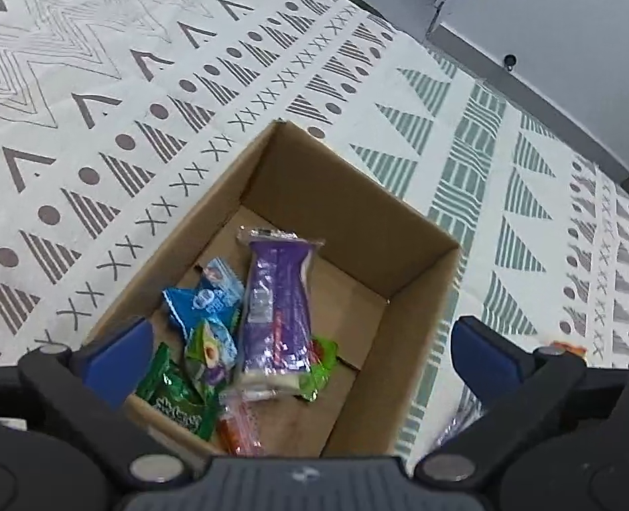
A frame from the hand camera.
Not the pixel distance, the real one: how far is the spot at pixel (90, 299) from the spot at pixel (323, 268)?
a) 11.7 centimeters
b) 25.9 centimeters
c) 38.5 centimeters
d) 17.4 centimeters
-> d) 17.4 centimeters
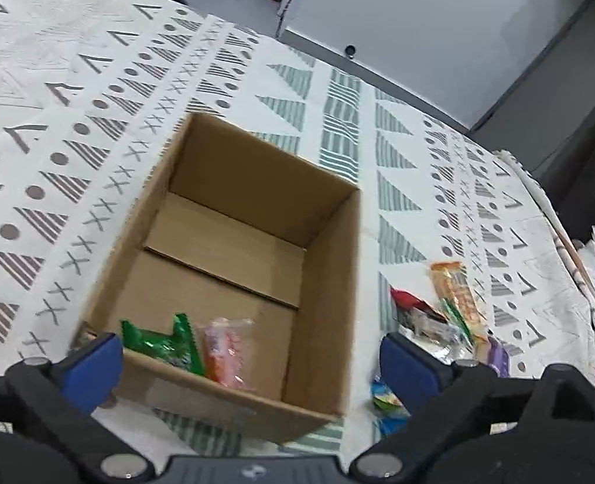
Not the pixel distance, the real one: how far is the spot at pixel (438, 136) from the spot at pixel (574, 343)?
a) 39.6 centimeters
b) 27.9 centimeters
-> a) 39.6 centimeters
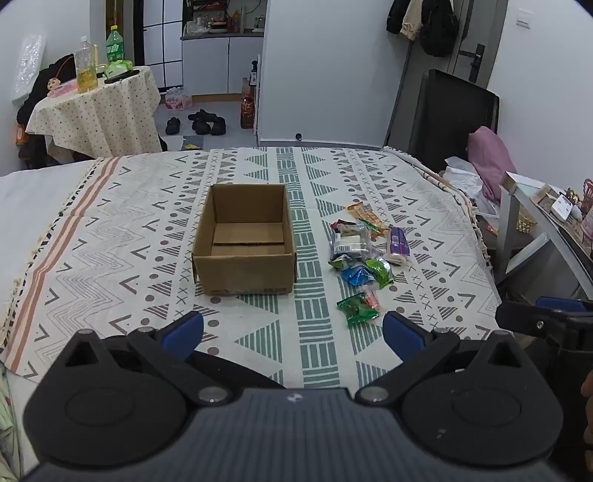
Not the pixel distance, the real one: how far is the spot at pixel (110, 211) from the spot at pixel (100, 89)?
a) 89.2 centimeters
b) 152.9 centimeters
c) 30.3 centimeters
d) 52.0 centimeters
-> d) 52.0 centimeters
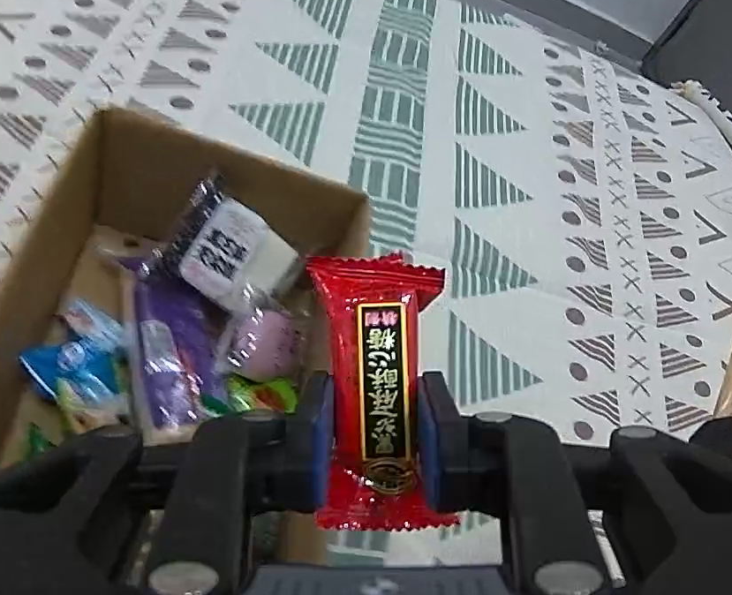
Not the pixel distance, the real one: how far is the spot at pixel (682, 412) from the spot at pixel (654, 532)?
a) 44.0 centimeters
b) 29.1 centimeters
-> a) 44.0 centimeters
